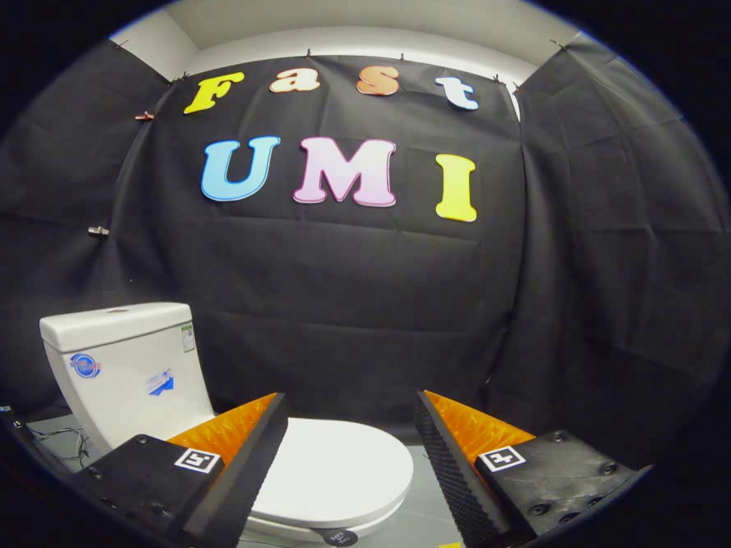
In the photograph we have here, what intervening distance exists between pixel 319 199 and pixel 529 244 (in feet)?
2.78

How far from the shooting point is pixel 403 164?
92.2cm

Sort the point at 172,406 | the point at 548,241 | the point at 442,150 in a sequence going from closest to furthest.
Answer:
the point at 172,406 → the point at 548,241 → the point at 442,150

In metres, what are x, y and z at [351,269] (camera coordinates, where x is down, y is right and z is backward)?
(-0.020, -0.047, -0.928)

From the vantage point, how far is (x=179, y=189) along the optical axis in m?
0.88

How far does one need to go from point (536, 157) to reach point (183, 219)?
5.007 ft

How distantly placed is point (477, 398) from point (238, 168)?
5.033 ft

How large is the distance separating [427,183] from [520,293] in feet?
2.04

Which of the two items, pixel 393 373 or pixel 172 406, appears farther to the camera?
pixel 393 373

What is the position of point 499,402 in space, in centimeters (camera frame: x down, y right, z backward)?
(66.2, 61.6, -94.3)

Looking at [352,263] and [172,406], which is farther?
[352,263]

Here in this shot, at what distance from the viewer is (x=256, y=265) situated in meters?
0.92

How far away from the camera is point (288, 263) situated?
921 mm

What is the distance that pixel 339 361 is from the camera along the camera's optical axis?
3.117ft

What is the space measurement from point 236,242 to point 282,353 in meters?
0.52

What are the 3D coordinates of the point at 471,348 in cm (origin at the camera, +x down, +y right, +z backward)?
(34.2, 43.1, -96.6)

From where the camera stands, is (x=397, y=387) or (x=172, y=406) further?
(x=397, y=387)

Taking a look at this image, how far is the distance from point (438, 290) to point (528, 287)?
37.6 centimetres

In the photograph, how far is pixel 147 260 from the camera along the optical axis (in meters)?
0.89

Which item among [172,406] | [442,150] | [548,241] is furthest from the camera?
[442,150]

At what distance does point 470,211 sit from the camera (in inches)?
36.58

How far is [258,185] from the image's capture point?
902 millimetres

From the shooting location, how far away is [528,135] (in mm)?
859
